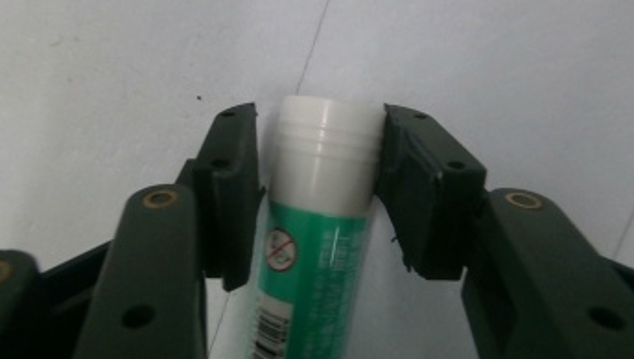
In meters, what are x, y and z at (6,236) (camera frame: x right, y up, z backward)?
(-0.100, -0.018, -0.122)

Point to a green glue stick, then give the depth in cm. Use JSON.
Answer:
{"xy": [314, 260], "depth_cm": 9.6}

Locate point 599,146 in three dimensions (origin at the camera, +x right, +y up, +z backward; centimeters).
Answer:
(7.3, 0.9, -10.7)

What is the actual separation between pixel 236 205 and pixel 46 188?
81 millimetres

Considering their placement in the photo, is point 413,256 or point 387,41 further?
point 387,41

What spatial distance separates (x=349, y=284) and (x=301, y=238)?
0.016m

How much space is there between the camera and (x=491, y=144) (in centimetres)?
10.9

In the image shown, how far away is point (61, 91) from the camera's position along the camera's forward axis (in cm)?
11.7

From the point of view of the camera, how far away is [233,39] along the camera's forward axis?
0.368 feet

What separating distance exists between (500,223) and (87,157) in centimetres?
11.3

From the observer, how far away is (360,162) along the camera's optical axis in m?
0.094

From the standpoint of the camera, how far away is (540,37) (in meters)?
0.106

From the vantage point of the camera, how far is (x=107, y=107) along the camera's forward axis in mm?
116

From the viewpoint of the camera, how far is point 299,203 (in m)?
0.095

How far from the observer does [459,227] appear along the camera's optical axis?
7.8 centimetres

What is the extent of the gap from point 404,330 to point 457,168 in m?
0.060

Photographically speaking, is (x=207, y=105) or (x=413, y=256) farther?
(x=207, y=105)
